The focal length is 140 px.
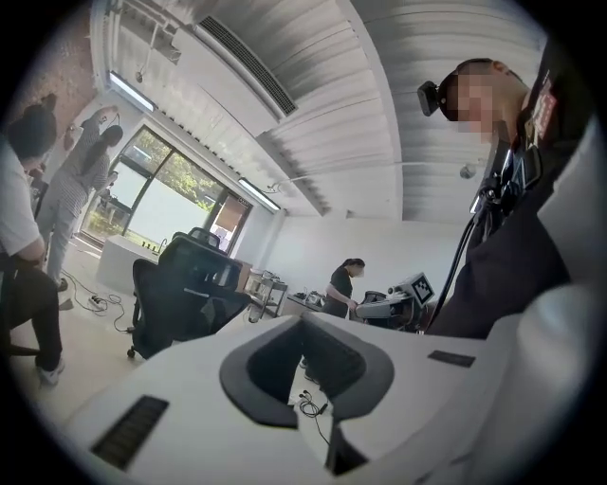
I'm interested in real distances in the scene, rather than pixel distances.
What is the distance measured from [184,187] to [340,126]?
16.436 feet

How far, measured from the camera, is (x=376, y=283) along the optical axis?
3634 millimetres

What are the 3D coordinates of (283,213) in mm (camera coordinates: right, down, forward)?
(-1050, -1129, 6465)

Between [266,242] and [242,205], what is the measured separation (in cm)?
189.3

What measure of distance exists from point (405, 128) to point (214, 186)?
19.236 feet

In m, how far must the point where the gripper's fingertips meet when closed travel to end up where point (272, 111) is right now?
2.77

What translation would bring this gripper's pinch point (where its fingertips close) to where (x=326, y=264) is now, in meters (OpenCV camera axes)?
(0.678, 0.831, 4.459)

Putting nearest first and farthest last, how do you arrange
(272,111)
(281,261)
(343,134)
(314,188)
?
(272,111) → (343,134) → (314,188) → (281,261)

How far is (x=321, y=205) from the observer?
5.03 m

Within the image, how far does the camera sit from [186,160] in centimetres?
364.9

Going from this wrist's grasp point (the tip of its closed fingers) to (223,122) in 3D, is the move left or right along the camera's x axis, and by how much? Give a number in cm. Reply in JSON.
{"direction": "left", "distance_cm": 202.8}

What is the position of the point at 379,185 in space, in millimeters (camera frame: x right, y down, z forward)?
(1822, -1302, 3152)

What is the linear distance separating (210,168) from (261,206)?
100.65 inches

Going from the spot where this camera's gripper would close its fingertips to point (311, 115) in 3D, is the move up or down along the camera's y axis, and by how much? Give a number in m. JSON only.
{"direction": "up", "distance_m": 2.240}

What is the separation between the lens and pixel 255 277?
208.87 inches

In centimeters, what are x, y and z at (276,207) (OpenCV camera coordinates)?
(-106.3, -109.1, 502.6)

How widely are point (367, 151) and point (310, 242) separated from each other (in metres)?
3.52

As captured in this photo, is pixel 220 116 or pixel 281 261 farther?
pixel 281 261

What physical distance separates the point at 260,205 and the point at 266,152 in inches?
125.90

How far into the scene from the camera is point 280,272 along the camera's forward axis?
17.599 feet

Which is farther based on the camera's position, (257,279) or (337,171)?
(257,279)

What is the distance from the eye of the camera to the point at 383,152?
2.30 metres

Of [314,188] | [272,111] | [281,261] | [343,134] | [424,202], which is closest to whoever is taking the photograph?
[272,111]

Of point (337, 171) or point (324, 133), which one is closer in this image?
point (324, 133)

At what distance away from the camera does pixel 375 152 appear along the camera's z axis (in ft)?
7.82

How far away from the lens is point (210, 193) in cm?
457.2

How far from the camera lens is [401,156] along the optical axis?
200.1 centimetres
